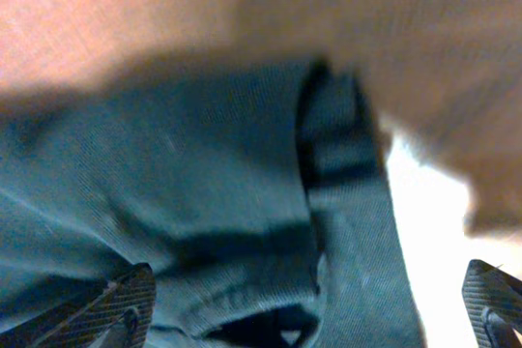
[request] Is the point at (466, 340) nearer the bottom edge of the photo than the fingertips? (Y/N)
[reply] Y
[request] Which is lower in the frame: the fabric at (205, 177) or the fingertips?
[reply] the fingertips
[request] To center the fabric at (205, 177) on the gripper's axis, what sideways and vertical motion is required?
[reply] 0.033 metres left, 0.027 metres up
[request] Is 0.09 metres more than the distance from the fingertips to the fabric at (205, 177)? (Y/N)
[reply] Y
